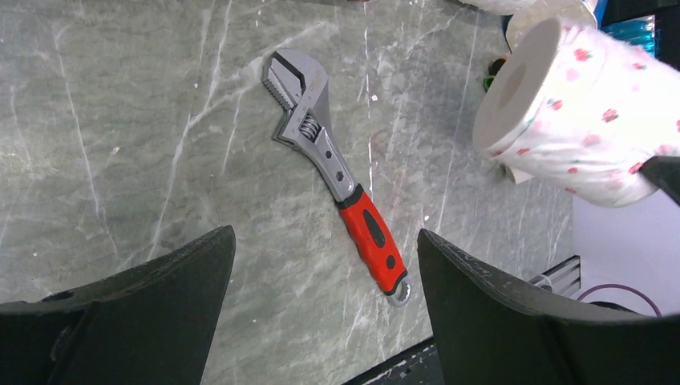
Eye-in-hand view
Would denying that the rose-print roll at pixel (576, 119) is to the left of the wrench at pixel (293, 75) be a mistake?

No.

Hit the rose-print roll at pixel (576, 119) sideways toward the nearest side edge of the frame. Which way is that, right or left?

Right.

